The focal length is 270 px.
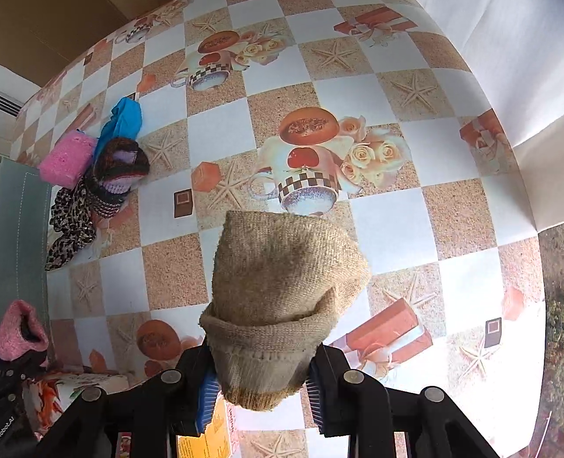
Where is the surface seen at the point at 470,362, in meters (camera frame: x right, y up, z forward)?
(0.169, -0.110, 0.173)

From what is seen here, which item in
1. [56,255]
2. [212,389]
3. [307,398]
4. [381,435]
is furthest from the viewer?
[56,255]

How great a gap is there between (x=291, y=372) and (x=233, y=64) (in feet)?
0.97

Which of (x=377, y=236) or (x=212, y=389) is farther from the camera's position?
(x=377, y=236)

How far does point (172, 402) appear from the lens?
0.06 m

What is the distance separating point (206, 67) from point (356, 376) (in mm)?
319

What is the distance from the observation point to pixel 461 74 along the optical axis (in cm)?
21.2

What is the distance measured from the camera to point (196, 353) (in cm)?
8.7

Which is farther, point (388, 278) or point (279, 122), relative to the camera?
point (279, 122)

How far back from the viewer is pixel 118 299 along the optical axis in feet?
0.77

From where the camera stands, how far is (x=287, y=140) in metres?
0.23

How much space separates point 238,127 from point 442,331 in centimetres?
25.7

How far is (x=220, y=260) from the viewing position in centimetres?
9.9

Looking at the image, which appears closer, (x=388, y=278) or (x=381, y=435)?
(x=381, y=435)

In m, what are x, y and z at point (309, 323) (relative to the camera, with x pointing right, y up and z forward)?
(0.009, -0.028, 0.078)

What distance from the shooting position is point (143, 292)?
0.23 meters

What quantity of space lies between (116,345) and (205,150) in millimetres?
224

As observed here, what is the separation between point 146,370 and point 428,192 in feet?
1.03

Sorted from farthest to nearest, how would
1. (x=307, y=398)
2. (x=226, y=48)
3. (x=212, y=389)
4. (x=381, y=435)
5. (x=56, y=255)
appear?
(x=226, y=48) → (x=56, y=255) → (x=307, y=398) → (x=212, y=389) → (x=381, y=435)

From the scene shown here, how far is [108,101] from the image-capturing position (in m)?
0.29

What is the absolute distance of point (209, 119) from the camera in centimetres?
24.9

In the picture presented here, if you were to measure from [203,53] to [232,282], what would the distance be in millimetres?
302

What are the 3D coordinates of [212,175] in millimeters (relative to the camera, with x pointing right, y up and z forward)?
(-63, 50, 238)
